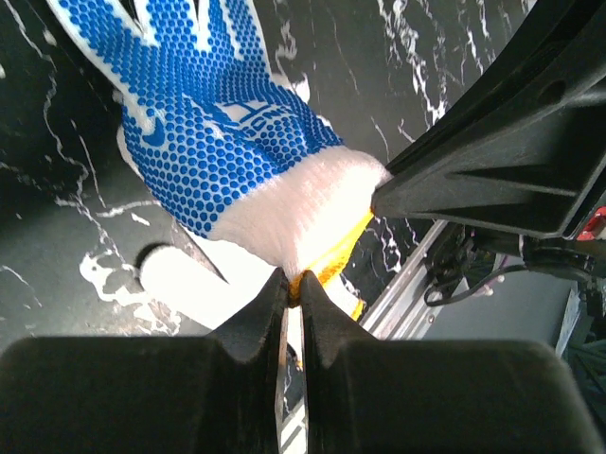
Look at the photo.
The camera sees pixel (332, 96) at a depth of 28.2 cm.
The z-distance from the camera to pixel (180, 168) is 14.9 cm.
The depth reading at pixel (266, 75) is 20.3 cm.
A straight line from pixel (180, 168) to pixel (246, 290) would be 12.0 cm long.
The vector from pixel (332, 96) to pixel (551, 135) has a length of 17.1 cm.
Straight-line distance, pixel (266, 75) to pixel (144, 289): 13.9 cm.
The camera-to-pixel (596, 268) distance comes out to 33.5 cm.
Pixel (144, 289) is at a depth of 21.1 cm.
